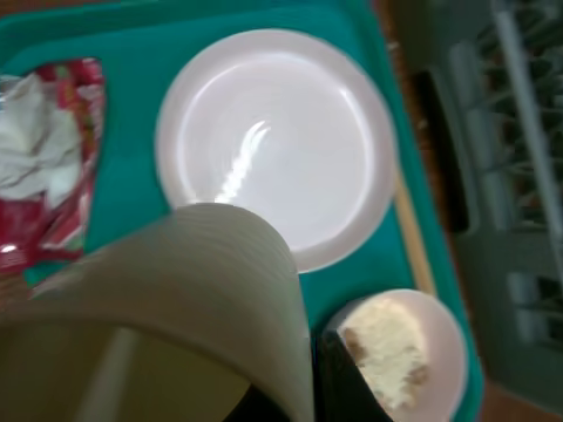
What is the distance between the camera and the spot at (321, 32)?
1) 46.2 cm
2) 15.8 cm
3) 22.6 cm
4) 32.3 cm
4
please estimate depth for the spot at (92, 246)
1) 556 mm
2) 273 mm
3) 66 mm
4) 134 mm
2
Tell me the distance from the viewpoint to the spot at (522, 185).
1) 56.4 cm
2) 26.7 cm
2
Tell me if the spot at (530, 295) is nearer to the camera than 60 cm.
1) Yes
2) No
1
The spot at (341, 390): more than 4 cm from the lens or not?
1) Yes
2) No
1
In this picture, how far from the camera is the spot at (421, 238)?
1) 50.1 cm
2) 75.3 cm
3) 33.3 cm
3
